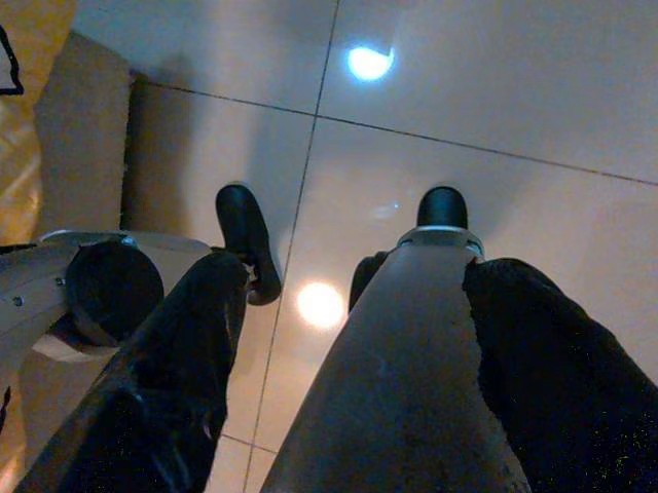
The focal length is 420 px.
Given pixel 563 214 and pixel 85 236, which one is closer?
pixel 85 236

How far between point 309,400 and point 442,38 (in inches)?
20.15

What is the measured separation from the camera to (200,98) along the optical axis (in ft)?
1.965

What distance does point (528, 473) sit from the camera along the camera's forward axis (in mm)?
67

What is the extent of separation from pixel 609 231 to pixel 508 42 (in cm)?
26.3

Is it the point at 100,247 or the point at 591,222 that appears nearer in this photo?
the point at 100,247

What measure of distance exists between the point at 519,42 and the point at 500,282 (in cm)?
50.5

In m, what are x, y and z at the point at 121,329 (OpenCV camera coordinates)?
(-0.146, 0.062, 0.292)

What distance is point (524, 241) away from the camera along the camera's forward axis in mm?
541

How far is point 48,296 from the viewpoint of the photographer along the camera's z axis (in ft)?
0.850

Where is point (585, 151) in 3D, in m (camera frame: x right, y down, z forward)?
(0.308, -0.109, 0.499)

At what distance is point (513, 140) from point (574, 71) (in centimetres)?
9.7

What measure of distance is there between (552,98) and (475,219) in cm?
16.9

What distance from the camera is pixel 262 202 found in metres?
0.617

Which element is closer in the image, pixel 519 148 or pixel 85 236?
pixel 85 236

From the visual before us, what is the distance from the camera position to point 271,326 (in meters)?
0.668

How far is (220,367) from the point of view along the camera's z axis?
2.93 inches

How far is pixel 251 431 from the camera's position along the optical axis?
0.723m

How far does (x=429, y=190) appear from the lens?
1.830ft

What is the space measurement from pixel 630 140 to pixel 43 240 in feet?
1.970

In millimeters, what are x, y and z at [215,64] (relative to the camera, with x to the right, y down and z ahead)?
(-160, -249, 582)
